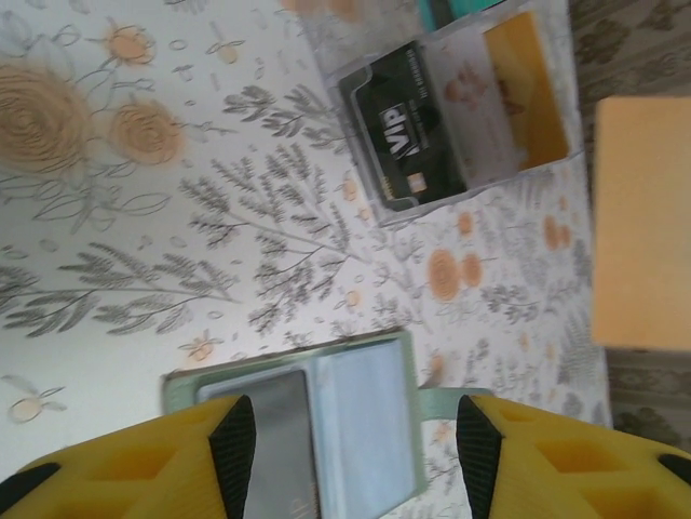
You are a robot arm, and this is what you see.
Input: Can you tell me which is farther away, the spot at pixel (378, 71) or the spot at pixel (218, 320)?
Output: The spot at pixel (378, 71).
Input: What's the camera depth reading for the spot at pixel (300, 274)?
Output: 0.230m.
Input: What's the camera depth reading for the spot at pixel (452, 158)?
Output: 0.249m.
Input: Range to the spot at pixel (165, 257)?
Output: 0.182m.
